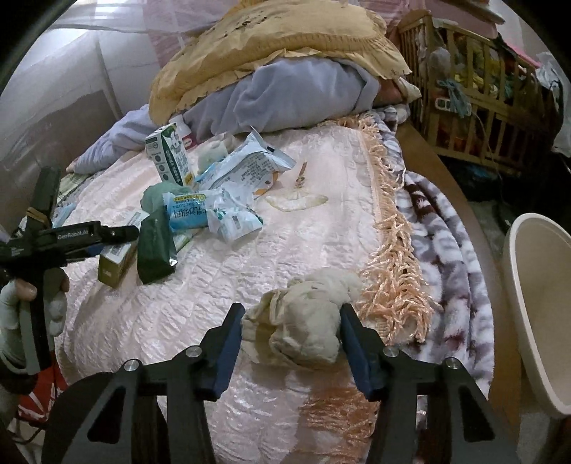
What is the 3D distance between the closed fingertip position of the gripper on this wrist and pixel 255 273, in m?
0.05

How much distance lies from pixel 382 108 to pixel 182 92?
49.1cm

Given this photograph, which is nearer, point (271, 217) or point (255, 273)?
point (255, 273)

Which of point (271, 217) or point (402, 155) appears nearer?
point (271, 217)

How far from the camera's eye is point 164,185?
25.6cm

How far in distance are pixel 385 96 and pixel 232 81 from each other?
0.32 m

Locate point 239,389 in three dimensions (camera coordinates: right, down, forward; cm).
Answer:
(-2.7, 7.7, 10.6)

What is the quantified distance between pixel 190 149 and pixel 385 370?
601 mm

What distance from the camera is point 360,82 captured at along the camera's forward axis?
27.9 cm

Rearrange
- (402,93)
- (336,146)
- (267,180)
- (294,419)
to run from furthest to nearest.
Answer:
(402,93) > (336,146) > (267,180) > (294,419)

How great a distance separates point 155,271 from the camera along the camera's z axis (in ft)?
0.58

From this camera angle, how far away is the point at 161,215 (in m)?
0.20

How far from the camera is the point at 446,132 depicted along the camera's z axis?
0.65 metres

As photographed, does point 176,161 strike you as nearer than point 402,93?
Yes

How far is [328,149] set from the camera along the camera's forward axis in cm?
28.4

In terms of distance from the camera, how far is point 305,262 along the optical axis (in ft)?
0.52

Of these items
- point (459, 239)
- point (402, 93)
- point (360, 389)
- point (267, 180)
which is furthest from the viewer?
point (402, 93)

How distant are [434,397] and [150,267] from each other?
223mm

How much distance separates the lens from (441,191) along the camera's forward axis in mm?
202

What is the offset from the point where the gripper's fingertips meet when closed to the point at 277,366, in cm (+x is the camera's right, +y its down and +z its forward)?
(-0.7, 2.7, -1.8)

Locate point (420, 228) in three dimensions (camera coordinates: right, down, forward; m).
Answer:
(0.106, -0.019, 0.153)

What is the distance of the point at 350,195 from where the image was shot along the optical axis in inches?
8.05

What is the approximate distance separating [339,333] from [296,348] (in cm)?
2.4

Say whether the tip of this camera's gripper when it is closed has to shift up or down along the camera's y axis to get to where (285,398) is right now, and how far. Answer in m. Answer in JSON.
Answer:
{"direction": "down", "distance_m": 0.042}

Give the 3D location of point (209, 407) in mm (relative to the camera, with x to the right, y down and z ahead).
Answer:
(-47, 92, 101)

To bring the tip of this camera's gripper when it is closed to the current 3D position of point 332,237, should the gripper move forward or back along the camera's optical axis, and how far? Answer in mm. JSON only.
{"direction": "forward", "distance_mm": 42}

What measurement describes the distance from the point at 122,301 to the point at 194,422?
0.20 metres
